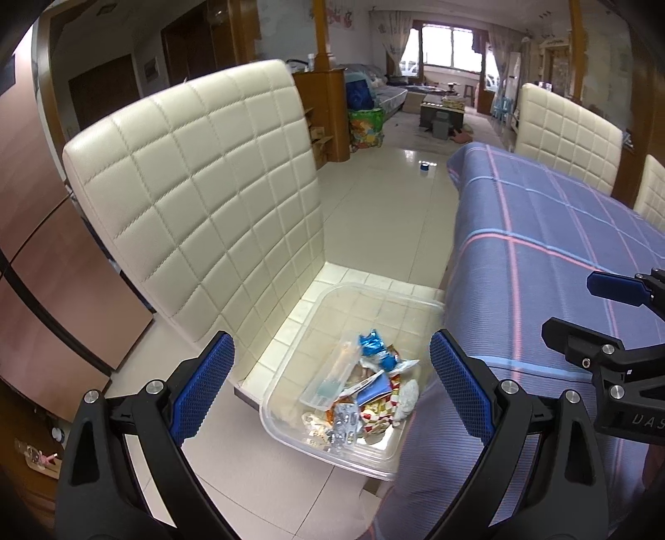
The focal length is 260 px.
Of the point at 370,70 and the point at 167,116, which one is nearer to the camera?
the point at 167,116

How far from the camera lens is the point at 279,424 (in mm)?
286

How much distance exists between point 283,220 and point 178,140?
248mm

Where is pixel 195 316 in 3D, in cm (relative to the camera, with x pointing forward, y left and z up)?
(31.2, 18.7, -6.8)

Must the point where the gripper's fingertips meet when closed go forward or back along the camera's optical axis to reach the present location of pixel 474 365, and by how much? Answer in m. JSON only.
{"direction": "back", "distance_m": 0.051}

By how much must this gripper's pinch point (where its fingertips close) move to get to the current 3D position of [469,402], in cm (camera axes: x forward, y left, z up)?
(-6.0, -4.8, -1.2)

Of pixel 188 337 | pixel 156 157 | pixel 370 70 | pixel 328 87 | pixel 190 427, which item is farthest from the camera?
pixel 370 70

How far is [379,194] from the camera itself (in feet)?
5.866

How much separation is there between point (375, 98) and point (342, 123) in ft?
2.565

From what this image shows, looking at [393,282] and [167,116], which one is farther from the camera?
[393,282]

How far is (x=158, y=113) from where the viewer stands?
210mm

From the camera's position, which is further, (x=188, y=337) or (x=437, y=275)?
(x=437, y=275)

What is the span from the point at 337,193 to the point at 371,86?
61.52 inches

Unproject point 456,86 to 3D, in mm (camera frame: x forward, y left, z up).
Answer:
(4083, -2727, 3960)

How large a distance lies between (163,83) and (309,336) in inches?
145.41

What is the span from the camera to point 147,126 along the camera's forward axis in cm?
20.1

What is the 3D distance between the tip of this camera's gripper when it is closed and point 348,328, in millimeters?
363

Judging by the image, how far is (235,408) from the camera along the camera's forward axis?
841mm

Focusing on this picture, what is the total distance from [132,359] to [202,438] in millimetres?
621

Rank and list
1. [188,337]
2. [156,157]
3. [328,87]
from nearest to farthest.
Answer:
[156,157], [188,337], [328,87]

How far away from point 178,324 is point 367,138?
2569 millimetres

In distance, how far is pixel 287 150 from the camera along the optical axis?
409 millimetres

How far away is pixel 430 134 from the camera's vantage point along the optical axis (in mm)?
2812

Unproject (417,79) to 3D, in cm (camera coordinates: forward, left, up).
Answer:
(436.1, -191.9, 419.9)

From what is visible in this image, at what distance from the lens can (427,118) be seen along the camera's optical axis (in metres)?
2.741

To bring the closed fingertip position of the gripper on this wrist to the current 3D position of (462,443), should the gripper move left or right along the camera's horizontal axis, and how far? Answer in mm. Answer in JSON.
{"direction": "right", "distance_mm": 89}

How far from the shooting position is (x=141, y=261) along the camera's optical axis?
227mm
